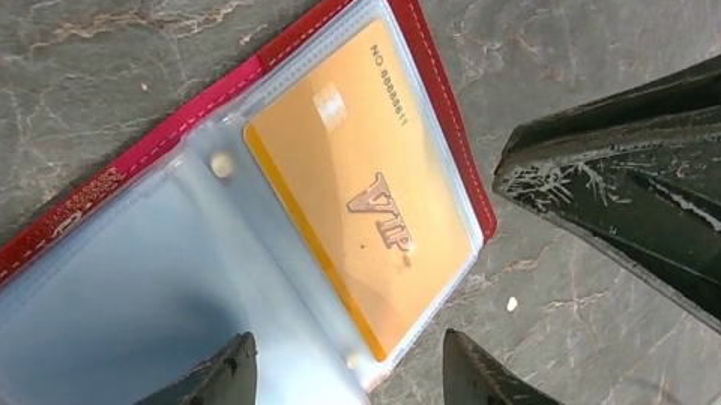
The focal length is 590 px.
[INFO] range to the orange credit card from gripper tips (centimetres): 5.4
